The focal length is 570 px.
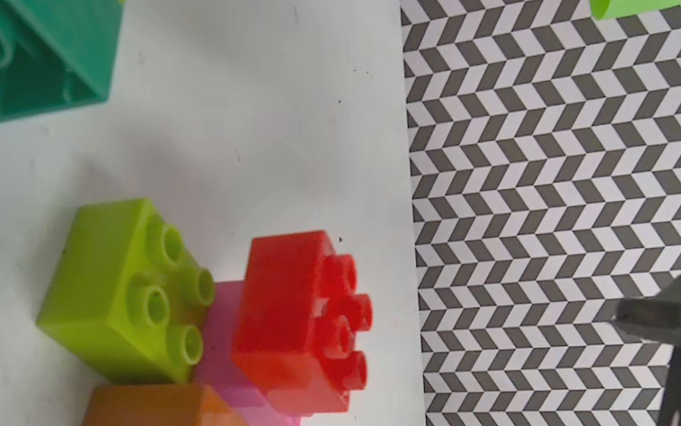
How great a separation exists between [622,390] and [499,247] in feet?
0.690

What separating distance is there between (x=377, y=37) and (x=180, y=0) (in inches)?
12.96

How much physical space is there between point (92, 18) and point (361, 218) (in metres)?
0.320

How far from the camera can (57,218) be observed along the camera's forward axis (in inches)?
5.17

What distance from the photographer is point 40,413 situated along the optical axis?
11.6 centimetres

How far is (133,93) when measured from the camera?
16.7 cm

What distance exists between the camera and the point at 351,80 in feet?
1.384

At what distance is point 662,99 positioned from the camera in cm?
62.3

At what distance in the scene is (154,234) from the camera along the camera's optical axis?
0.134 m

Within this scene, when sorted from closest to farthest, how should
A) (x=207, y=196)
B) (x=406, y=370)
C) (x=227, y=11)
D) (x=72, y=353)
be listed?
(x=72, y=353) → (x=207, y=196) → (x=227, y=11) → (x=406, y=370)

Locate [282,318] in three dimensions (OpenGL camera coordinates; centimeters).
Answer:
(-1.3, -2.4, -13.4)

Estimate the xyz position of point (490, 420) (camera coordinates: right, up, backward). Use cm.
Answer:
(19.1, -24.4, -67.8)

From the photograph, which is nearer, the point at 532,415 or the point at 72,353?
the point at 72,353

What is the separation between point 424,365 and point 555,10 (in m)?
0.388

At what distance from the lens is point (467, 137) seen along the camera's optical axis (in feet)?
2.215

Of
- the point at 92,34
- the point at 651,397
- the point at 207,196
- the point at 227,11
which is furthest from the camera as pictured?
the point at 651,397

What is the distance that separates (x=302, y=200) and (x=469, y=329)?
17.59 inches

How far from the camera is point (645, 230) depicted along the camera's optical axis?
0.630 metres

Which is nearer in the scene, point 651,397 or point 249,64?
point 249,64

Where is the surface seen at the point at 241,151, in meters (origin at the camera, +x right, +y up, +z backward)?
(-0.038, 0.020, -0.232)

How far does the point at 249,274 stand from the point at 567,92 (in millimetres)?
581

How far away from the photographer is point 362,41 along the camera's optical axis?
45.9 centimetres

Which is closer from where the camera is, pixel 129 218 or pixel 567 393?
pixel 129 218
